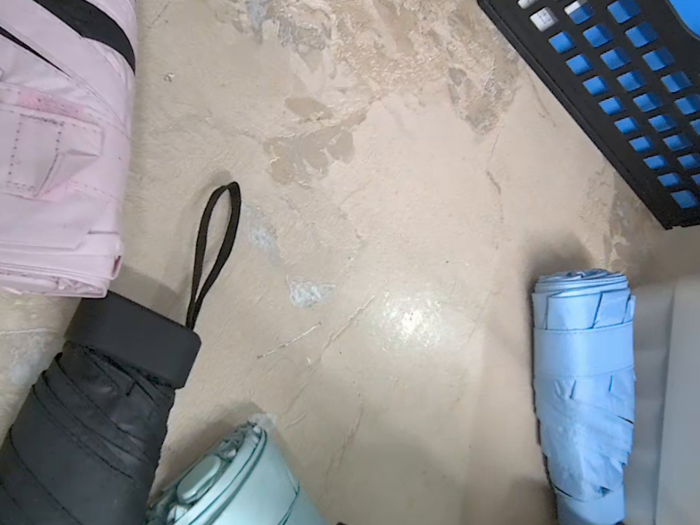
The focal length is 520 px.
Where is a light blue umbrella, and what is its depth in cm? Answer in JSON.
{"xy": [579, 301], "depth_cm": 33.1}
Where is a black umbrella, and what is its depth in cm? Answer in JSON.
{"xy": [54, 511], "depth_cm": 18.9}
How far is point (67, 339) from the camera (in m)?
0.211
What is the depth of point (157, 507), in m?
0.228
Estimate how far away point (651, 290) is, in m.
0.389
